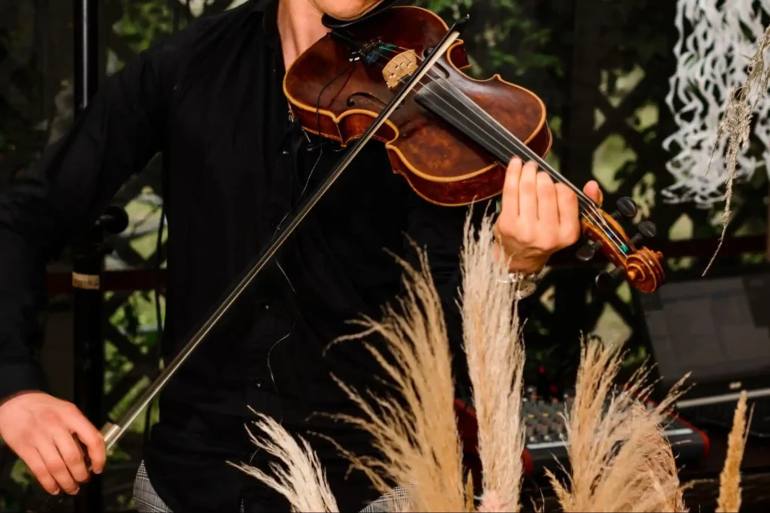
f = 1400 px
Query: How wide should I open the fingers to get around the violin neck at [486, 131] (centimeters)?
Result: 3.7 cm
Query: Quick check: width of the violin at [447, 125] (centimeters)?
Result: 17.3 cm
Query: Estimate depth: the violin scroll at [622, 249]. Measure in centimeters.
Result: 163.5 cm
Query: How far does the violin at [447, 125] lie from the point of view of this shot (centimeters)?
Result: 174.4 cm
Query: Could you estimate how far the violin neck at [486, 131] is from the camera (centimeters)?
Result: 169.3 cm
